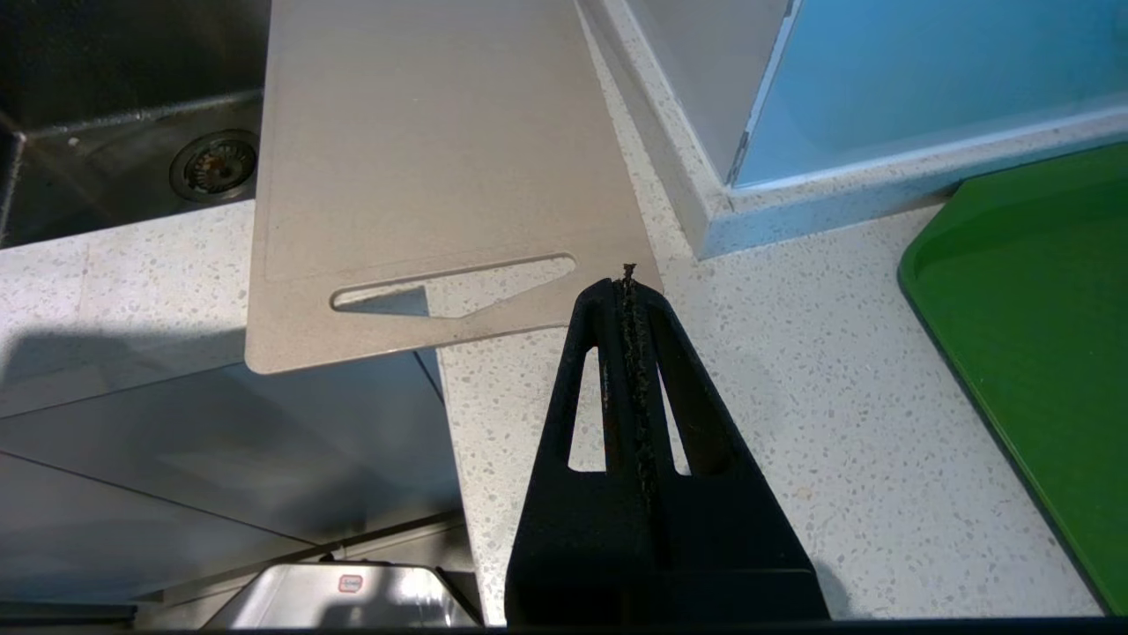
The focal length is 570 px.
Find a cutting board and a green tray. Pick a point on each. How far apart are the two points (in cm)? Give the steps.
Cutting board: at (444, 168), depth ≈ 39.2 cm
Green tray: at (1012, 272), depth ≈ 36.4 cm
Gap in the image plane ≈ 37.9 cm
Depth gap = 39.2 − 36.4 = 2.8 cm
Straight-line distance = √(gap in the image plane² + depth gap²) = √(37.9² + 2.8²) = 38.0 cm
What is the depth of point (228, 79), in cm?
72.7
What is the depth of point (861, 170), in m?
0.340
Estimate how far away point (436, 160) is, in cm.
39.5
